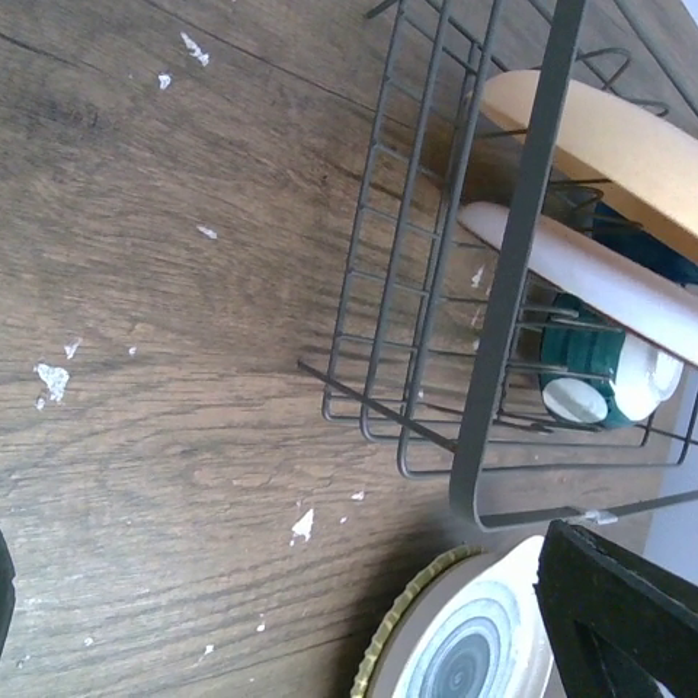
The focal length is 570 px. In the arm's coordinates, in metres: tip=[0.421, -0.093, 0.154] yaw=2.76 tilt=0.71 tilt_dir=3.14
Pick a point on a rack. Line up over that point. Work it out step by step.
Rack: at (391, 374)
Spot straight below the gripper: (27, 392)
Gap right in the picture ≈ 0.205 m
Gap up in the picture ≈ -0.024 m, ignoring height (the point only appears above the landing spot because of the viewpoint)
Picture right, in the arm's axes = (cos(yaw), sin(yaw)) = (cos(2.76), sin(2.76)) = (-0.928, 0.372)
Picture up, in the arm's axes = (-sin(yaw), cos(yaw)) = (-0.372, -0.928)
Move = gap right × picture right + gap up × picture up = 0.205 × (-0.928, 0.372) + (-0.024) × (-0.372, -0.928) = (-0.181, 0.099) m
Target = tip + move = (0.421, -0.093) + (-0.181, 0.099) = (0.240, 0.006) m
Distance to move = √((-0.181)² + 0.099²) = 0.206 m
Lined up before moving (within 0.02 m)? 0.206 ≥ 0.02, so no
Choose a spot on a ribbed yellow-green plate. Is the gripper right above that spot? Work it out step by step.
Ribbed yellow-green plate: at (460, 553)
Spot straight below the gripper: (27, 392)
Gap right in the picture ≈ 0.255 m
Gap up in the picture ≈ -0.151 m
Picture right, in the arm's axes = (cos(yaw), sin(yaw)) = (cos(2.76), sin(2.76)) = (-0.928, 0.372)
Picture up, in the arm's axes = (-sin(yaw), cos(yaw)) = (-0.372, -0.928)
Move = gap right × picture right + gap up × picture up = 0.255 × (-0.928, 0.372) + (-0.151) × (-0.372, -0.928) = (-0.180, 0.235) m
Target = tip + move = (0.421, -0.093) + (-0.180, 0.235) = (0.241, 0.142) m
Distance to move = √((-0.180)² + 0.235²) = 0.296 m
Lined up (within 0.02 m)? 0.296 ≥ 0.02, so no
